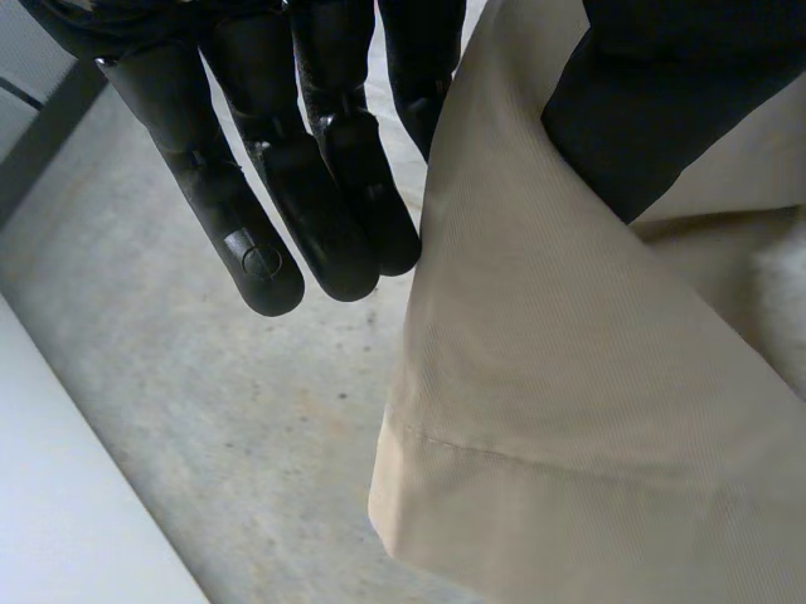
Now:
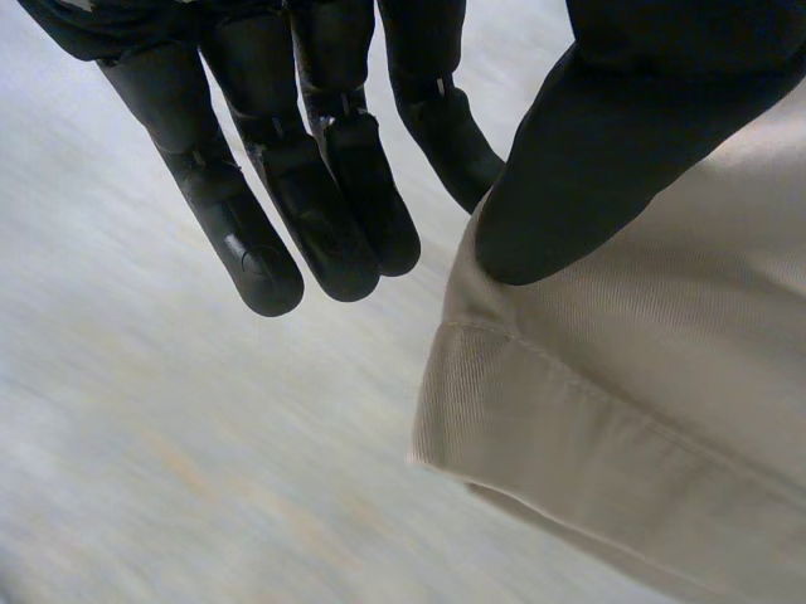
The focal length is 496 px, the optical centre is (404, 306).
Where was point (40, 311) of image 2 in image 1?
[266, 388]
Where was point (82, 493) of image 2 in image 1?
[318, 564]
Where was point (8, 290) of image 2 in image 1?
[240, 372]
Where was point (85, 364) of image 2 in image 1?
[307, 435]
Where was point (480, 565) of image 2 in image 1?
out of view
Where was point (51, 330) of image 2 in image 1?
[276, 405]
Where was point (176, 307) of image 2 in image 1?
[381, 370]
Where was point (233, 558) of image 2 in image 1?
out of view
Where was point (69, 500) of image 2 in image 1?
[308, 570]
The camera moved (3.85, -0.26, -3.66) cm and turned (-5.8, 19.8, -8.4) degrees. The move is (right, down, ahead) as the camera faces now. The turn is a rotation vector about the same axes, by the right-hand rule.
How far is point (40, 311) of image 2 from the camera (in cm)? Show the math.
Same point in image 1: (266, 388)
Lens distortion: small
With the camera's turn undone = (266, 388) rotated by (5.8, -19.8, 8.4) degrees = (46, 308)
Disparity in x = 46 - 40 = 6 px, too small to triangulate
Depth ≈ 60.9 cm
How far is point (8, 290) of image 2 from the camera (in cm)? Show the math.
Same point in image 1: (240, 372)
Lens distortion: small
With the camera's turn undone = (240, 372) rotated by (5.8, -19.8, 8.4) degrees = (11, 286)
Disparity in y = 286 - 290 = -4 px, too small to triangulate
Depth ≈ 61.8 cm
